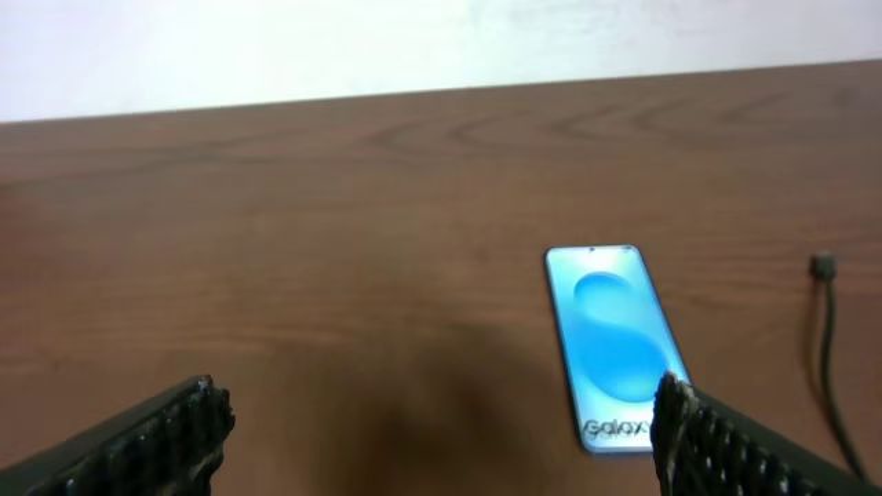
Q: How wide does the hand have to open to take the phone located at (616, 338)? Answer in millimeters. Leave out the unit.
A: 76
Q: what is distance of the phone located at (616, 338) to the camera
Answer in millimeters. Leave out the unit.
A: 301
